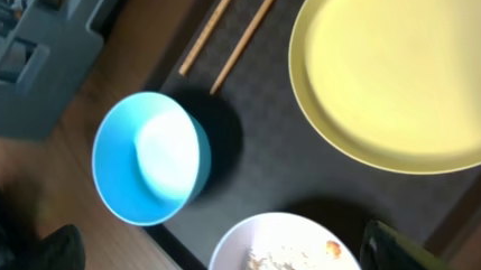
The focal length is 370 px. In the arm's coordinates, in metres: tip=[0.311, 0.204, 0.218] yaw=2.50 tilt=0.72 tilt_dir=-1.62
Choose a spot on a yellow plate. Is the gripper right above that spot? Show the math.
Yellow plate: pixel (434, 50)
Where the gripper would land: (338, 204)
Gap right in the image ≈ 0.077 m
Gap up in the image ≈ 0.117 m
Image right, in the arm's axes = (cos(yaw), sin(yaw)) = (cos(2.50), sin(2.50)) = (-0.801, 0.598)
Image up, in the arm's axes = (-sin(yaw), cos(yaw)) = (-0.598, -0.801)
Move = gap right × image right + gap up × image up = 0.077 × (-0.801, 0.598) + 0.117 × (-0.598, -0.801) = (-0.132, -0.048) m
Goal = tip + move = (0.311, 0.204) + (-0.132, -0.048) = (0.179, 0.156) m
Length of the move = √((-0.132)² + (-0.048)²) = 0.140 m
Lined up (within 0.02 m)? 0.140 ≥ 0.02, so no
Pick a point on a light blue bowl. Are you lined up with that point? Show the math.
Light blue bowl: pixel (153, 151)
Where the gripper would land: (338, 204)
Gap right in the image ≈ -0.181 m
Gap up in the image ≈ 0.046 m
Image right, in the arm's axes = (cos(yaw), sin(yaw)) = (cos(2.50), sin(2.50)) = (-0.801, 0.598)
Image up, in the arm's axes = (-sin(yaw), cos(yaw)) = (-0.598, -0.801)
Move = gap right × image right + gap up × image up = -0.181 × (-0.801, 0.598) + 0.046 × (-0.598, -0.801) = (0.117, -0.145) m
Goal = tip + move = (0.311, 0.204) + (0.117, -0.145) = (0.428, 0.059) m
Length of the move = √(0.117² + (-0.145)²) = 0.186 m
Lined up (within 0.02 m)? 0.186 ≥ 0.02, so no
